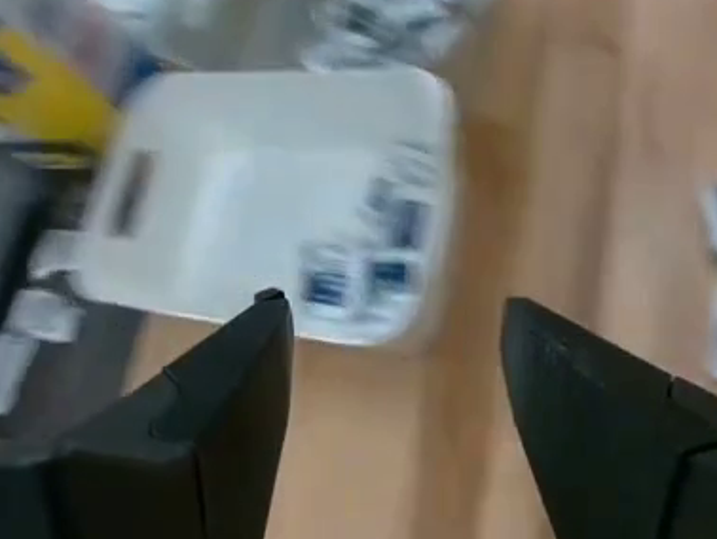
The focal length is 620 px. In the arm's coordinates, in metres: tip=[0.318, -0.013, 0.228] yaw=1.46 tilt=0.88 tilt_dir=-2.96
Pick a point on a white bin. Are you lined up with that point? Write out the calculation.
White bin: at (251, 152)
Going straight down, the gripper lands at: (522, 468)
Gap right in the picture ≈ -0.148 m
Gap up in the picture ≈ 0.200 m
Picture right, in the arm's axes = (cos(yaw), sin(yaw)) = (cos(1.46), sin(1.46)) = (0.111, 0.994)
Picture up, in the arm's axes = (-sin(yaw), cos(yaw)) = (-0.994, 0.111)
Move = gap right × picture right + gap up × picture up = -0.148 × (0.111, 0.994) + 0.200 × (-0.994, 0.111) = (-0.215, -0.125) m
Goal = tip + move = (0.318, -0.013) + (-0.215, -0.125) = (0.103, -0.138) m
Length of the move = √((-0.215)² + (-0.125)²) = 0.249 m
Lined up (within 0.02 m)? 0.249 ≥ 0.02, so no
